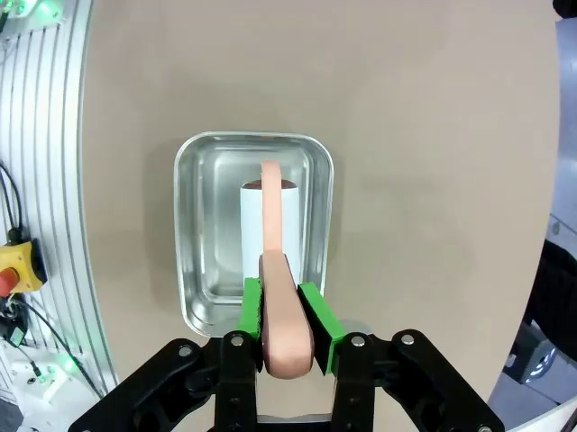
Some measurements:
What's the distance to the pan at 194,226 from the camera position? Roughly is fine. Tell me briefly.
Close to 28 cm.
What depth would a depth sensor at the camera report for the roll at 253,220? Roughly is fine. Tell me briefly.
21 cm from the camera.
Estimate, in the real 3D scene, the distance from the pan at 194,226 to the roll at 253,220. Roughly is fine. Tell me briefly.
My estimate is 9 cm.
Distance of point 23,333 from the lens? Roughly is fine. Tell me briefly.
Around 45 cm.
Can you measure point 115,338 to point 352,306? Roughly is fine. Tell me briefly.
Roughly 29 cm.
in the picture how much farther away point 181,328 is than point 91,27
Roughly is fine. Tell me briefly.
9 cm more distance.
which of point 489,98 and point 89,78 does the camera see from farther away
Tell me briefly.
Looks like point 489,98.
How far away does point 115,338 sit from the point where this was shot? Roughly is fine. Tell me briefly.
The camera is 34 cm from point 115,338.
